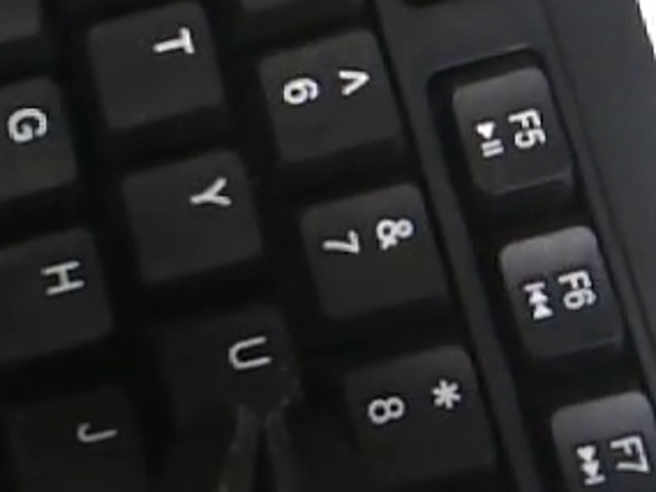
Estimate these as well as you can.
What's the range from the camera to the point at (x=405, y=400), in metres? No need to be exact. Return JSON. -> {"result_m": 0.13}
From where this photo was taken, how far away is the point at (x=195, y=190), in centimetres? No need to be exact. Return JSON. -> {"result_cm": 13}
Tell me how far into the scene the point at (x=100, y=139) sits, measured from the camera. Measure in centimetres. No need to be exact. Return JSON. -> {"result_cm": 13}
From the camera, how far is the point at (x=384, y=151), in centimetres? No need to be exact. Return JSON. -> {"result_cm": 13}
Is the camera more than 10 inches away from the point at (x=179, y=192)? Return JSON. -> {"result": false}
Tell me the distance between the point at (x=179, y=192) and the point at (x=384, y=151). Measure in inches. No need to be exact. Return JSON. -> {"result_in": 1}
